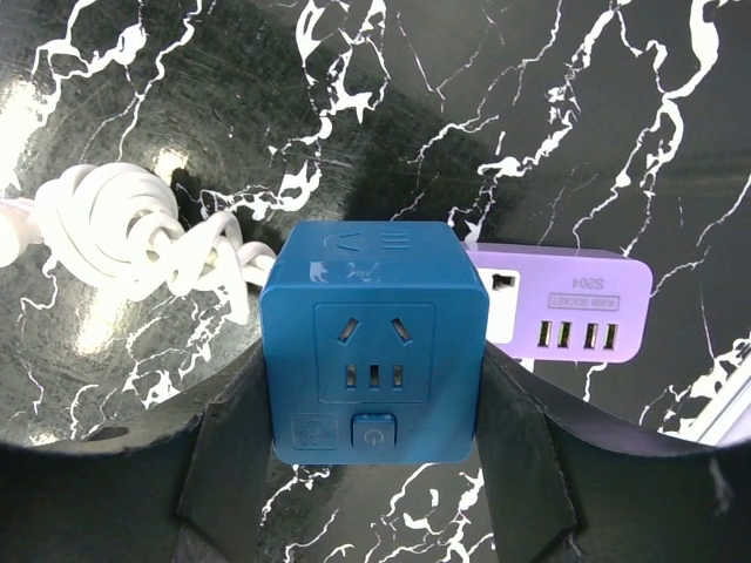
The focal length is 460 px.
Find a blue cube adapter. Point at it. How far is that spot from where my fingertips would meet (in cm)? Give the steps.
Where the fingertips would meet: at (374, 346), depth ≈ 14.9 cm
Blue cube adapter: at (373, 305), depth ≈ 11.6 cm
Forward = object depth - fingertip depth = 11.6 - 14.9 = -3.3 cm
Right of the fingertips ≈ 0.0 cm
Down from the fingertips ≈ -1.5 cm
Distance = √(forward² + right² + down²) = √((-3.3)² + 0.0² + (-1.5)²) = 3.6 cm
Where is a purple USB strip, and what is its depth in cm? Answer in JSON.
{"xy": [575, 293], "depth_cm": 20.7}
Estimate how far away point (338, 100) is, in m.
0.224
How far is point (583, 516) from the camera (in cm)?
6.3
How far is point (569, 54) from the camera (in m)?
0.215
